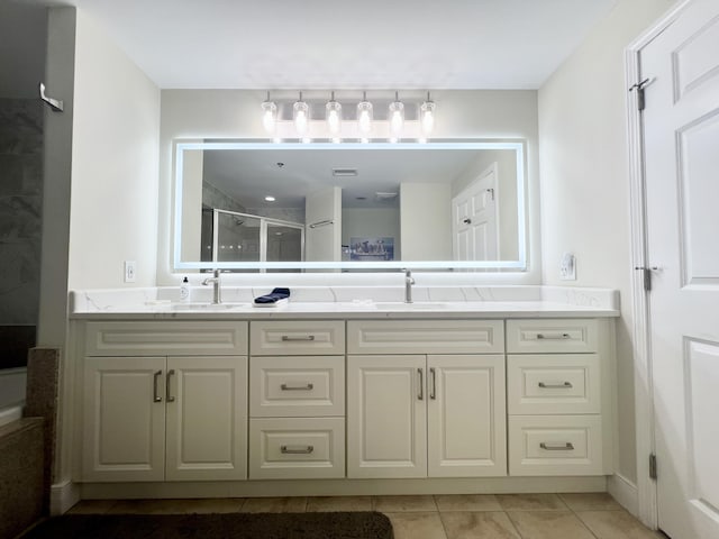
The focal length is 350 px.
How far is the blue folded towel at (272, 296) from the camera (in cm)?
206.8
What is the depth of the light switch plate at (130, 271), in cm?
191.7
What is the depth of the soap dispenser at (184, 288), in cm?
207.6
